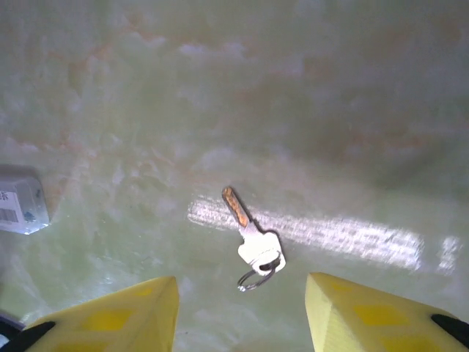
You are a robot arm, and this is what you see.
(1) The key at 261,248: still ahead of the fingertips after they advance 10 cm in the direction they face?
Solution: No
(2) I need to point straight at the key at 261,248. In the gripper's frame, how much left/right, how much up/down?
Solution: 1.2 cm right; 3.0 cm down
